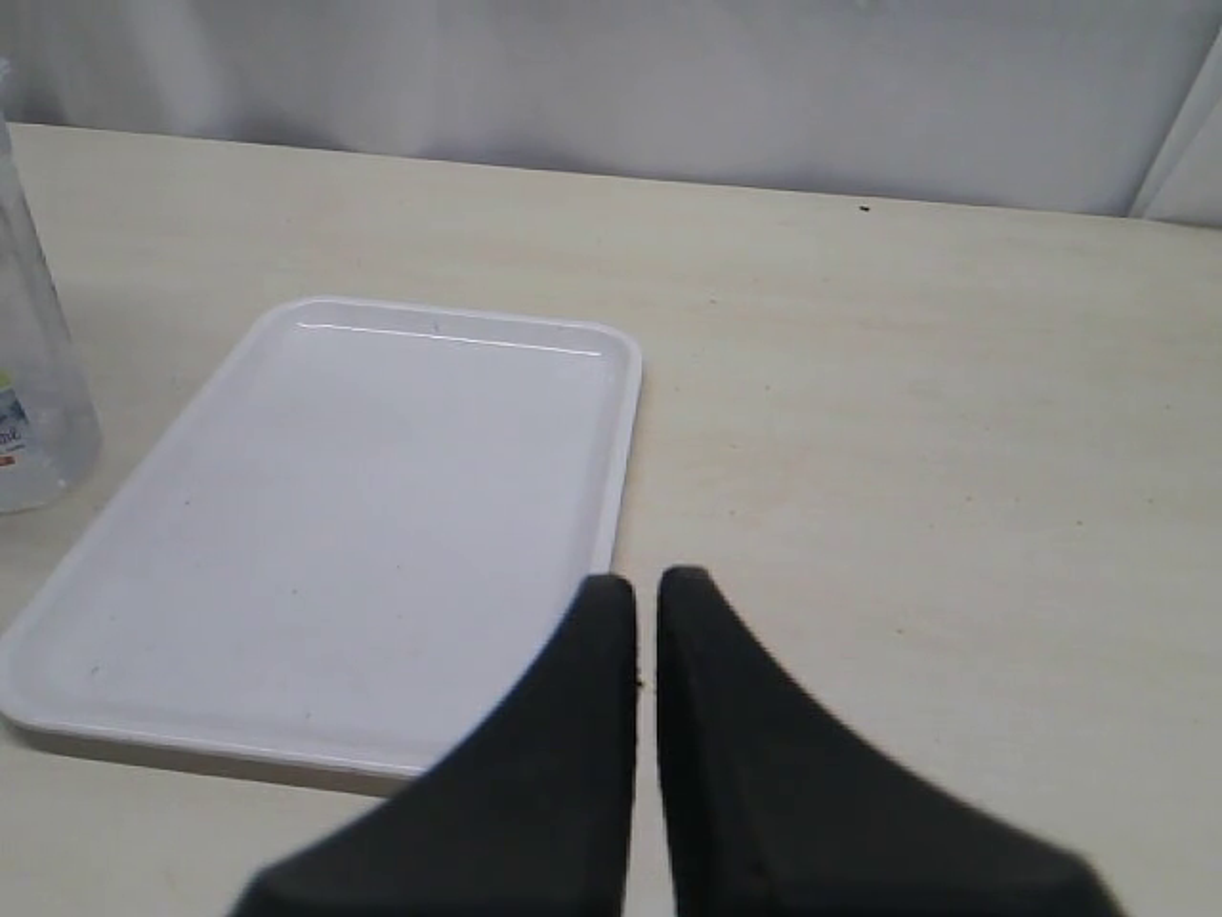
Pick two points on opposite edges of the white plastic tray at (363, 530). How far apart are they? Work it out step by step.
Real size ≈ 20.7 cm
Edge pixels: (113, 502), (607, 565)
Apparent size = √((607 - 113)² + (565 - 502)²) = 498 px
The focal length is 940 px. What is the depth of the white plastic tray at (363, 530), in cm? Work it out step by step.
Depth = focal length · real size / apparent size = 940 · 20.7 / 498 = 39.1 cm
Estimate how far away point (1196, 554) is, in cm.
40.8
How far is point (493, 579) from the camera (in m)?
0.377
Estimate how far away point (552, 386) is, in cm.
48.2
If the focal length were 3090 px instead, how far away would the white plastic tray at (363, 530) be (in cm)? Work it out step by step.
Depth = focal length · real size / apparent size = 3090 · 20.7 / 498 = 128.4 cm
